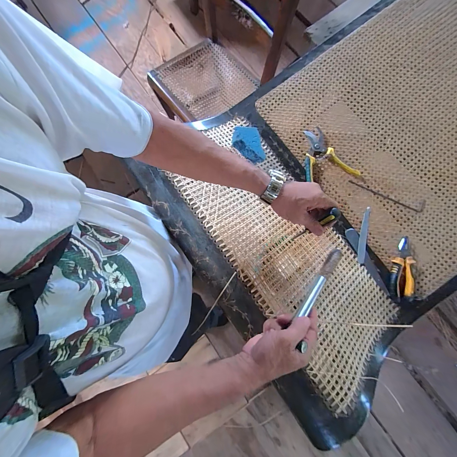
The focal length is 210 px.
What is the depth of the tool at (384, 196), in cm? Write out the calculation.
Edges: (348, 181), (426, 202)
Actual span across the view: about 21.0 cm
Apparent span = sqrt((426 - 348)^2 + (202 - 181)^2) = 81 px
Distance = focal length * actual span / apparent span = 210 * 21.0 / 81 = 54.4 cm
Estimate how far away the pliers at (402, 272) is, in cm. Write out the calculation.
Edges: (402, 237), (401, 300)
Actual span across the view: about 15.6 cm
Apparent span = sqrt((402 - 401)^2 + (300 - 237)^2) = 63 px
Distance = focal length * actual span / apparent span = 210 * 15.6 / 63 = 52.0 cm
